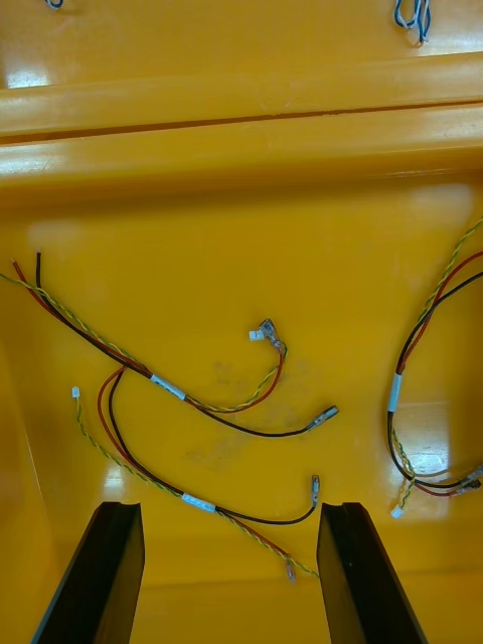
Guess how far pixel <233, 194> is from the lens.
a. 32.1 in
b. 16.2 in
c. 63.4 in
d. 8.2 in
d. 8.2 in
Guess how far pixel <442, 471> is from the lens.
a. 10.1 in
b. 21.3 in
a. 10.1 in
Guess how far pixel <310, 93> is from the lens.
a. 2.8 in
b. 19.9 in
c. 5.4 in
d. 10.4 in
c. 5.4 in
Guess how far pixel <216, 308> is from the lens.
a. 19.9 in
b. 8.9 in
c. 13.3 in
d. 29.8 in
b. 8.9 in
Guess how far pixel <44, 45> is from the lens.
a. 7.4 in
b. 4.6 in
a. 7.4 in
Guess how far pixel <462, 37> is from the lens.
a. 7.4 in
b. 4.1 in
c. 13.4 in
a. 7.4 in
